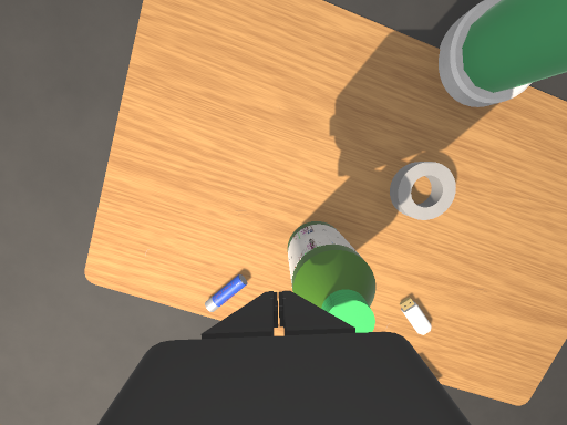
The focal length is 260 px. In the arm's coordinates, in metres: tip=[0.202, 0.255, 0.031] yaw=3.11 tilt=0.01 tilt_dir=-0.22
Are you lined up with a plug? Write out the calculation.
Plug: at (415, 317)
Spot straight below the gripper: (277, 239)
Error right in the image ≈ 0.155 m
Error up in the image ≈ -0.093 m
Image right, in the arm's axes = (cos(yaw), sin(yaw)) = (cos(3.11), sin(3.11)) = (-1.000, 0.032)
Image up, in the arm's axes = (-sin(yaw), cos(yaw)) = (-0.032, -1.000)
Move = error right × image right + error up × image up = 0.155 × (-1.000, 0.032) + (-0.093) × (-0.032, -1.000) = (-0.152, 0.098) m
Goal = tip + move = (0.202, 0.255) + (-0.152, 0.098) = (0.050, 0.353) m
Distance to move = √((-0.152)² + 0.098²) = 0.181 m
Lined up (within 0.02 m)? 0.181 ≥ 0.02, so no
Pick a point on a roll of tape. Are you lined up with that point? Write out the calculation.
Roll of tape: at (435, 197)
Spot straight below the gripper: (277, 239)
Error right in the image ≈ 0.164 m
Error up in the image ≈ 0.043 m
Image right, in the arm's axes = (cos(yaw), sin(yaw)) = (cos(3.11), sin(3.11)) = (-1.000, 0.032)
Image up, in the arm's axes = (-sin(yaw), cos(yaw)) = (-0.032, -1.000)
Move = error right × image right + error up × image up = 0.164 × (-1.000, 0.032) + 0.043 × (-0.032, -1.000) = (-0.165, -0.038) m
Goal = tip + move = (0.202, 0.255) + (-0.165, -0.038) = (0.037, 0.217) m
Distance to move = √((-0.165)² + (-0.038)²) = 0.169 m
Lined up (within 0.02 m)? 0.169 ≥ 0.02, so no
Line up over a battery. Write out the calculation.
Battery: at (226, 293)
Spot straight below the gripper: (277, 239)
Error right in the image ≈ -0.055 m
Error up in the image ≈ -0.055 m
Image right, in the arm's axes = (cos(yaw), sin(yaw)) = (cos(3.11), sin(3.11)) = (-1.000, 0.032)
Image up, in the arm's axes = (-sin(yaw), cos(yaw)) = (-0.032, -1.000)
Move = error right × image right + error up × image up = -0.055 × (-1.000, 0.032) + (-0.055) × (-0.032, -1.000) = (0.057, 0.053) m
Goal = tip + move = (0.202, 0.255) + (0.057, 0.053) = (0.259, 0.308) m
Distance to move = √(0.057² + 0.053²) = 0.078 m
Lined up to begin with (within 0.02 m)? 0.078 ≥ 0.02, so no
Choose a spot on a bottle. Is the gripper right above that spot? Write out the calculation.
Bottle: at (331, 275)
Spot straight below the gripper: (277, 239)
Error right in the image ≈ 0.037 m
Error up in the image ≈ 0.007 m, ignoring height (the point only appears below the landing spot because of the viewpoint)
Image right, in the arm's axes = (cos(yaw), sin(yaw)) = (cos(3.11), sin(3.11)) = (-1.000, 0.032)
Image up, in the arm's axes = (-sin(yaw), cos(yaw)) = (-0.032, -1.000)
Move = error right × image right + error up × image up = 0.037 × (-1.000, 0.032) + 0.007 × (-0.032, -1.000) = (-0.037, -0.006) m
Goal = tip + move = (0.202, 0.255) + (-0.037, -0.006) = (0.165, 0.249) m
Distance to move = √((-0.037)² + (-0.006)²) = 0.037 m
Lined up (within 0.02 m)? 0.037 ≥ 0.02, so no
